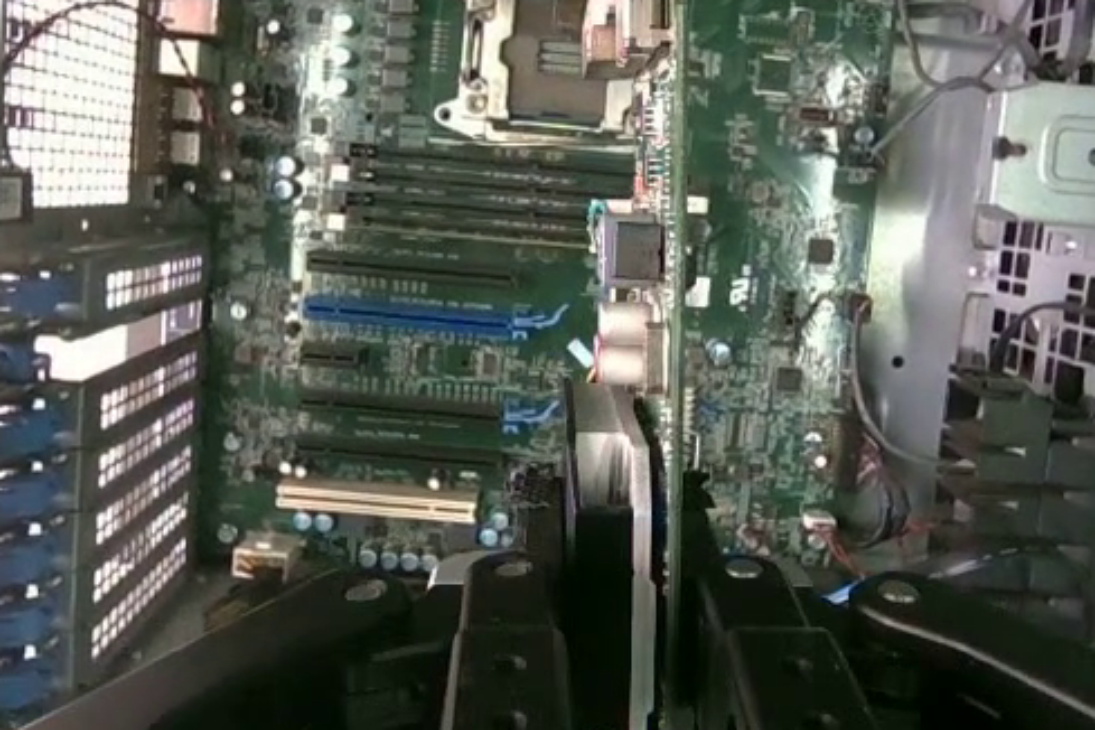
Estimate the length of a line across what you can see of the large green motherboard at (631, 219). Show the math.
Real size ≈ 28.5 cm
Edges: (211, 183), (865, 240)
Size in pixels = √((865 - 211)² + (240 - 183)²) = 656 px
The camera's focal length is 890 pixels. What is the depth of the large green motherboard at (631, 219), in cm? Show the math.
Depth = focal length × real size / size in pixels = 890 × 28.5 / 656 = 38.7 cm
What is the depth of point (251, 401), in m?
0.387
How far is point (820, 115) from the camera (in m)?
0.372
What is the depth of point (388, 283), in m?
0.382
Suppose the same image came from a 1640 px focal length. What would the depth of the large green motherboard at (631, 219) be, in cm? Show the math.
Depth = focal length × real size / size in pixels = 1640 × 28.5 / 656 = 71.2 cm
